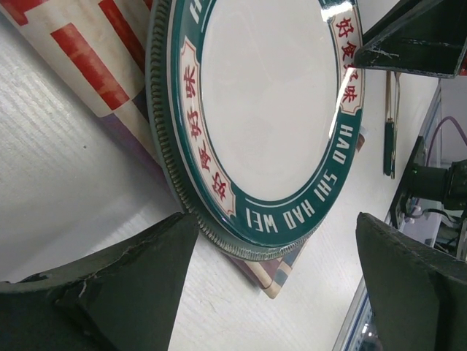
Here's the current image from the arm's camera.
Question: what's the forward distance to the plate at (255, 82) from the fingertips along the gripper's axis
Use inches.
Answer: Roughly 3.4 in

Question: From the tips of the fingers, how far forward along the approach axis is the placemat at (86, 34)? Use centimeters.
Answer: Roughly 3.0 cm

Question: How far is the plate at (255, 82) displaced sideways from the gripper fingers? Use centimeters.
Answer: 1.2 cm to the left

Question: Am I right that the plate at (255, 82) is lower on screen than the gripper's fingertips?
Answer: No

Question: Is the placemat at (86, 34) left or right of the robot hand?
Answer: Left

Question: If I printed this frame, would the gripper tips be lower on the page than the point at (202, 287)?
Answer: No

